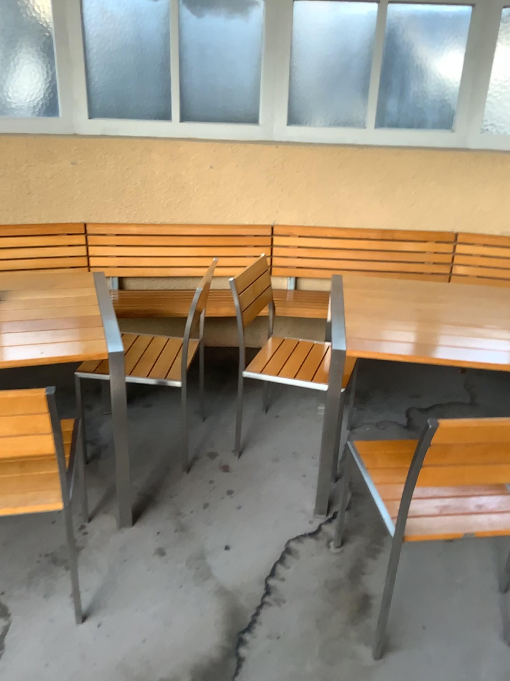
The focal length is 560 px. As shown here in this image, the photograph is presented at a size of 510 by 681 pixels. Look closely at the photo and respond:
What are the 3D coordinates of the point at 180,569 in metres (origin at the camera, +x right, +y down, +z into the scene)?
(-0.26, 0.82, 1.96)

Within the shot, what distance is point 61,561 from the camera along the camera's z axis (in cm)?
196

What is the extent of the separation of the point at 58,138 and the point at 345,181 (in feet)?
5.35

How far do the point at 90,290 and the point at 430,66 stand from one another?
91.0 inches

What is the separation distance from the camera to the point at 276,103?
328 cm

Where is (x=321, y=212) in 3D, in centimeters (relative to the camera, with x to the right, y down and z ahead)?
(41, -72, 338)

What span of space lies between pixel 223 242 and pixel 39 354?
176 cm

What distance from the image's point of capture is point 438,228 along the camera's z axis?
3.36m

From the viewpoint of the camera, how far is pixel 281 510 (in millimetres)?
2258

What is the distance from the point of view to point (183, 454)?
257 centimetres

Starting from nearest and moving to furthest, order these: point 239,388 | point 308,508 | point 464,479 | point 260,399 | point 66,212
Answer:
point 464,479 → point 308,508 → point 239,388 → point 260,399 → point 66,212

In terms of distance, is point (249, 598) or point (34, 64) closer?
point (249, 598)

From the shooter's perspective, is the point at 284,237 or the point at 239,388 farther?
the point at 284,237

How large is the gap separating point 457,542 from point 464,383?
1.24m

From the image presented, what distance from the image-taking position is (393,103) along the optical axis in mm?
3287

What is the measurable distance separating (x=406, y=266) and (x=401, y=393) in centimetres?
77

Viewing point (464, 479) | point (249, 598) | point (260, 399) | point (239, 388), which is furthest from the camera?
point (260, 399)

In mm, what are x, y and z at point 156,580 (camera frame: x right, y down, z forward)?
(-330, 837, 1909)

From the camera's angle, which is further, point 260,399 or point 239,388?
point 260,399

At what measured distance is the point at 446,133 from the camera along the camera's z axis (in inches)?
131

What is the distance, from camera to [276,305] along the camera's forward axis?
10.8ft

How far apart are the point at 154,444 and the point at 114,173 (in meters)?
1.57

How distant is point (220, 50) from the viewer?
10.4 ft
